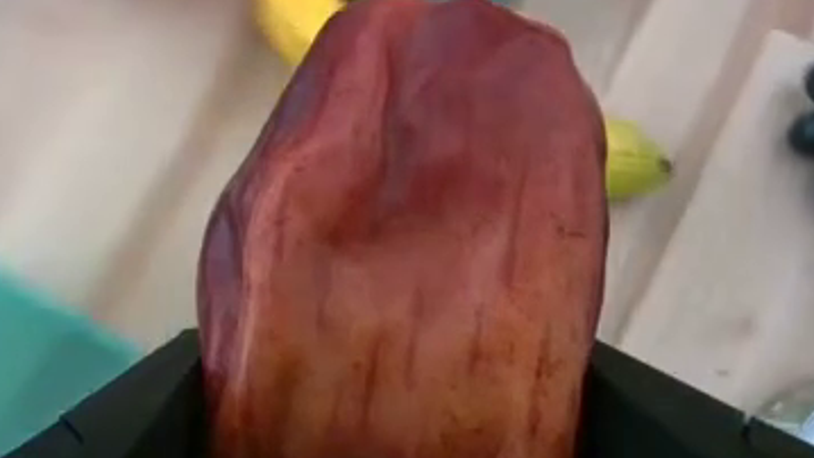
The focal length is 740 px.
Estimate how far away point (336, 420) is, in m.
0.080
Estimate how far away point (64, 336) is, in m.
0.266
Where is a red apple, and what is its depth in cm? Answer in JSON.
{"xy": [402, 289], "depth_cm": 8.3}
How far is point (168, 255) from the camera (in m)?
0.270
